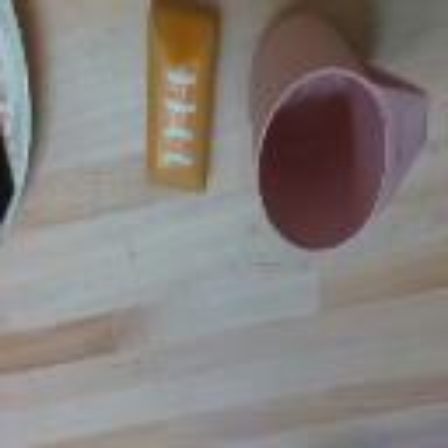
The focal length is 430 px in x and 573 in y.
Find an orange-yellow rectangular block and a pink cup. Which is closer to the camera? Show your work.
Orange-yellow rectangular block: at (180, 92), depth ≈ 29.2 cm
Pink cup: at (323, 148), depth ≈ 32.3 cm
Depths: 29.2 < 32.3
Answer: orange-yellow rectangular block
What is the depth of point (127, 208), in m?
0.345
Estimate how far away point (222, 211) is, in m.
0.352
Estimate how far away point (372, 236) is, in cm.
36.6
